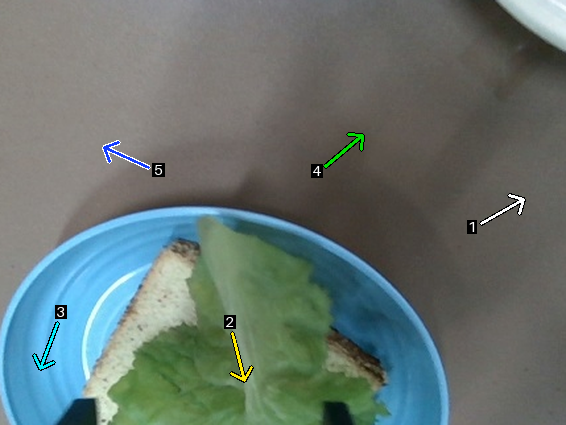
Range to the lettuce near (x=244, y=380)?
Approx. 0.203 metres.

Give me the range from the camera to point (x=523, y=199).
Approx. 0.204 metres.

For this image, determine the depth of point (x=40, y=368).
Approx. 0.232 metres.

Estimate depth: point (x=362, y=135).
Approx. 0.199 metres.

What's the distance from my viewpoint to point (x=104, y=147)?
Approx. 0.208 metres.

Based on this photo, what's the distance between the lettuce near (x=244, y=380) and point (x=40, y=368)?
Approx. 0.105 metres.

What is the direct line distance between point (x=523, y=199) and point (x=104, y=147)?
Approx. 0.168 metres.

